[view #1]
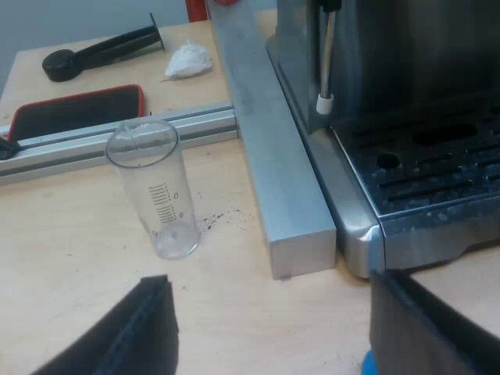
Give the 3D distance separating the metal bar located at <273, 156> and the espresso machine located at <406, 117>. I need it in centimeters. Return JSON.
{"answer_cm": 12.2}

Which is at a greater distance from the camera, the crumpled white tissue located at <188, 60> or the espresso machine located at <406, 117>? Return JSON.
{"answer": "crumpled white tissue"}

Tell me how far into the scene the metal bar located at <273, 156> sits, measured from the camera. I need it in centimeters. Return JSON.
{"answer_cm": 40.2}

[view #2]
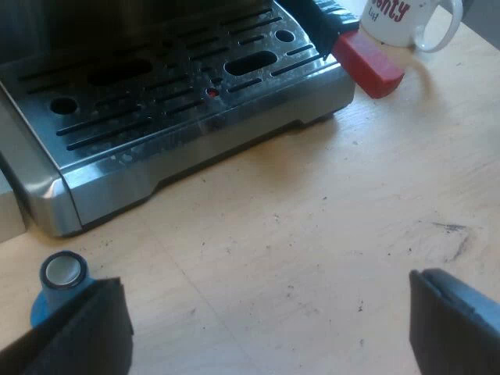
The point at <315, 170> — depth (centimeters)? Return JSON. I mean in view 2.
{"answer_cm": 44.3}

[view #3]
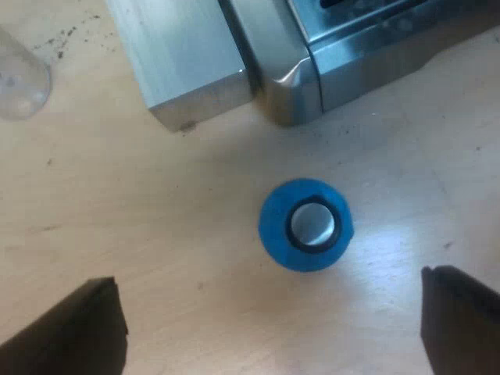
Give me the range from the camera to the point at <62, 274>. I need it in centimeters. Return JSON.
{"answer_cm": 26.9}

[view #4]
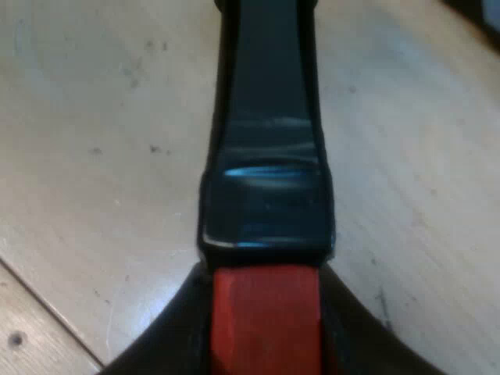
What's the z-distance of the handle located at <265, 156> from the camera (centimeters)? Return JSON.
{"answer_cm": 9.4}

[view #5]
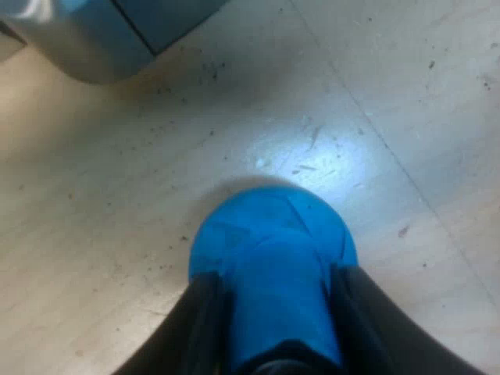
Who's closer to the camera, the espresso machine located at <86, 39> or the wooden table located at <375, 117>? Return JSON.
{"answer": "espresso machine"}

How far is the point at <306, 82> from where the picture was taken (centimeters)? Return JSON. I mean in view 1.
{"answer_cm": 40.1}

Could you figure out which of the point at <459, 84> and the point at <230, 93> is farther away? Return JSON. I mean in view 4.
{"answer": "point at <459, 84>"}

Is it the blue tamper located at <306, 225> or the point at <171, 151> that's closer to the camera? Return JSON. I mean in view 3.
{"answer": "blue tamper located at <306, 225>"}

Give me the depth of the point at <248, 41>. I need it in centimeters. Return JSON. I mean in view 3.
{"answer_cm": 22.3}

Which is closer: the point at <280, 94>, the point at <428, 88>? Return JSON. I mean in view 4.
{"answer": "point at <280, 94>"}

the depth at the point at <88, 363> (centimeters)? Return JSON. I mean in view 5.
{"answer_cm": 15.8}

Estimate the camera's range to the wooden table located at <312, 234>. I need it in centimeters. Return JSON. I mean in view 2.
{"answer_cm": 39.9}

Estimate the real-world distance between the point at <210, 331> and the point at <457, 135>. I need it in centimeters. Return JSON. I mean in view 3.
{"answer_cm": 17.5}

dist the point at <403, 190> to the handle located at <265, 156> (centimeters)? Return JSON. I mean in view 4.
{"answer_cm": 15.8}

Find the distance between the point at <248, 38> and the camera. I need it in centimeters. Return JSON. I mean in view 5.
{"answer_cm": 15.0}

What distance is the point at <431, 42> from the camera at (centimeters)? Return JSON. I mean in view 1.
{"answer_cm": 38.7}

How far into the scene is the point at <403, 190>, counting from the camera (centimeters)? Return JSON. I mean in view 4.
{"answer_cm": 23.5}

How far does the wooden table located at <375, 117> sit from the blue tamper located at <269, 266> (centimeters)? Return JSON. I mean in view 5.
{"answer_cm": 7.3}

